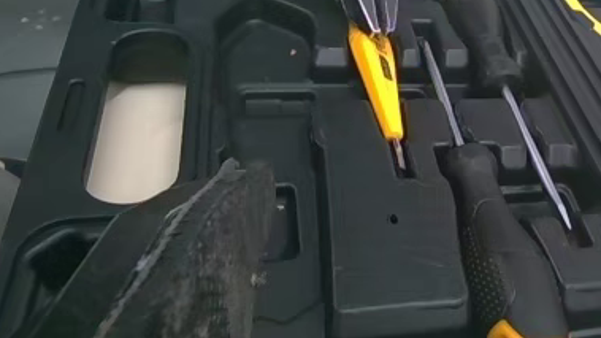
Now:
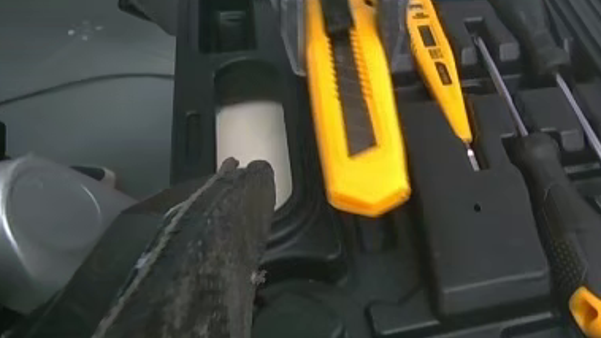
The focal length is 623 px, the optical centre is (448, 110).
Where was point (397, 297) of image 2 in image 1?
[285, 315]
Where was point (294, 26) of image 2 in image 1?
moved
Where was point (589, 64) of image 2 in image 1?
[541, 79]
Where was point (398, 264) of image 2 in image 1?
[294, 276]
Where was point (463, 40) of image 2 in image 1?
[408, 41]
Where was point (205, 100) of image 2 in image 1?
[96, 69]
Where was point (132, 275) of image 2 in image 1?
on the gripper
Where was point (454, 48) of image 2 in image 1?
[396, 48]
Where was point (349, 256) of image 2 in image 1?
hidden
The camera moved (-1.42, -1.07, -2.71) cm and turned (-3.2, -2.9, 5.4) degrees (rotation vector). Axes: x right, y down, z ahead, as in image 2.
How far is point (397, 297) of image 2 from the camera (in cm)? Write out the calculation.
Same point in image 1: (285, 315)
Lens distortion: small
With the camera's turn undone = (285, 315) rotated by (3.2, 2.9, -5.4) degrees = (338, 288)
Shift in x = 338 - 397 = -59 px
Pixels from centre = 338 - 448 = -110 px
Depth = (focal length * move right - pixels from centre * move ahead) / shift = (623 * (-1.42) - (-110) * (-2.71)) / (-59) = (-884.66 - 298.1) / (-59) = -1182.76 / (-59) = 20.0 cm
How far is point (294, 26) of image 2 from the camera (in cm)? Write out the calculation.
Same point in image 1: it moved, so can't triangulate
Depth by eye ~ 22.6 cm
